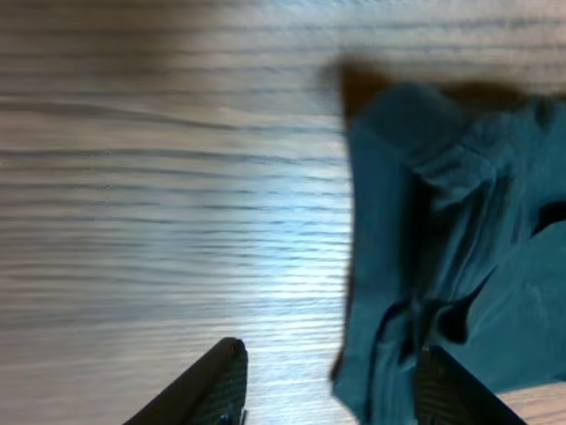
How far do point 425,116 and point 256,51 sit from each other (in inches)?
1.90

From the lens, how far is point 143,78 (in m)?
0.114

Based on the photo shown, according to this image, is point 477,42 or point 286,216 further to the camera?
point 286,216

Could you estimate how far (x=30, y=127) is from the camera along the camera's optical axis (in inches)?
4.70

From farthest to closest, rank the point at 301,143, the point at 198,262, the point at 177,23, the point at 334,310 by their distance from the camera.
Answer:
the point at 334,310 → the point at 198,262 → the point at 301,143 → the point at 177,23

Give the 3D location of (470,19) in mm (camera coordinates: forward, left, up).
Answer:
(111, -50, 52)

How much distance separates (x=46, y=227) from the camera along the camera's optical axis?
0.137 metres

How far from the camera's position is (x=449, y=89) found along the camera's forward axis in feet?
0.399

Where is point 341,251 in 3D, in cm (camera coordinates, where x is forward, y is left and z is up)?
(15.3, -2.1, -1.4)

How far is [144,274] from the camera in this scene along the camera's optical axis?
0.151 meters

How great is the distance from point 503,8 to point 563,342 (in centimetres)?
16.0

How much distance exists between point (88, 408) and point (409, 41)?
185mm

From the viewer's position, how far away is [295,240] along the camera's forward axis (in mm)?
149

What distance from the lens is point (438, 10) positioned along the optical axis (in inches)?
4.29

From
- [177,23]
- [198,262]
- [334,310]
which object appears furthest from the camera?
[334,310]

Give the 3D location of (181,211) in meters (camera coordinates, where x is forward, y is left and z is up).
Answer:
(0.138, 0.030, 0.000)

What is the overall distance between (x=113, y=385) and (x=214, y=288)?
2.56 inches

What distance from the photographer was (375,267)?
157mm

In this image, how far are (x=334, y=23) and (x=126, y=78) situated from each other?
2.14 inches

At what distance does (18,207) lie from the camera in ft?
0.434

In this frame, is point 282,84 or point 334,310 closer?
point 282,84

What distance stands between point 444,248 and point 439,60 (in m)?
0.063

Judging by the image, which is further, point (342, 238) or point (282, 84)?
point (342, 238)
